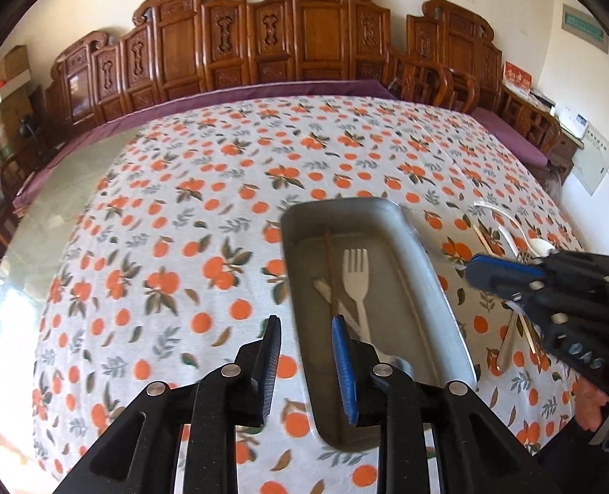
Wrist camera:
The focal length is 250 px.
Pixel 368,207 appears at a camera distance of 24.6 cm.
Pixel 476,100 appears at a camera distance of 62.2 cm.
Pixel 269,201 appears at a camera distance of 31.5 cm.
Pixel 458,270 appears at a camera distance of 25.2 cm.
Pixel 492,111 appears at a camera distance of 108.4 cm.
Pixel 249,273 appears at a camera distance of 24.9 cm.
